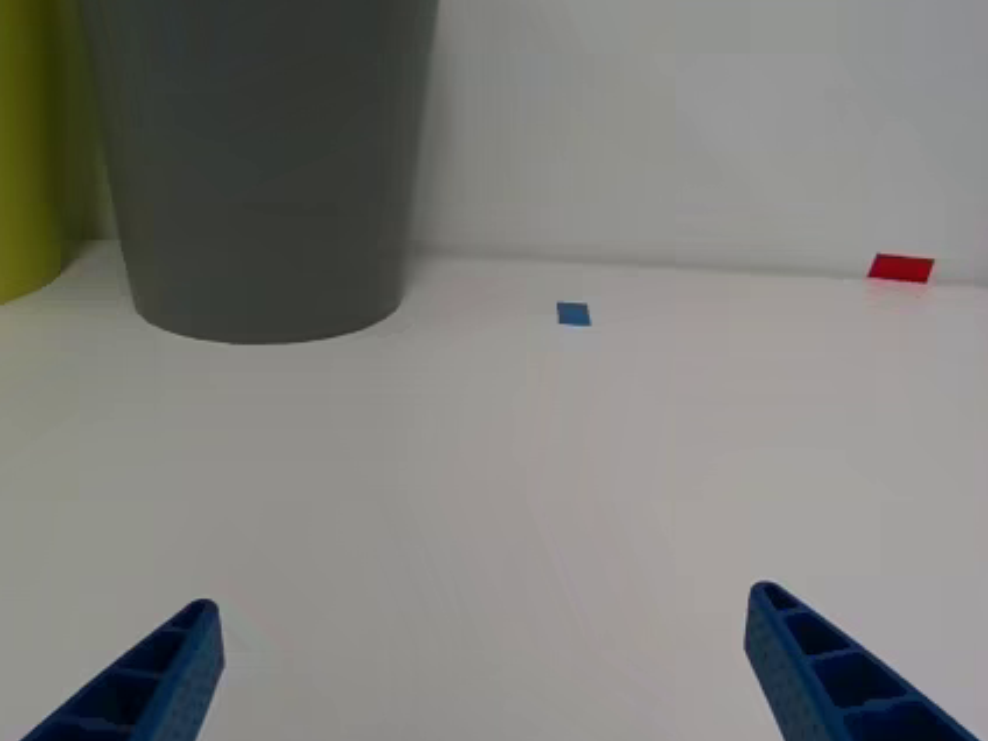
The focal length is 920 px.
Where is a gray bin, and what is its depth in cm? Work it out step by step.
Position in the image: (262, 75)
Edges: (97, 81), (421, 120)
Apparent size = √((421 − 97)² + (120 − 81)²) = 326 px
Actual size ≈ 16.3 cm
Distance = focal length × actual size / apparent size = 920 × 16.3 / 326 = 46.0 cm
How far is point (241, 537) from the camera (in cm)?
32.2
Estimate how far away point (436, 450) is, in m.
0.39
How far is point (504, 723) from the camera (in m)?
0.25
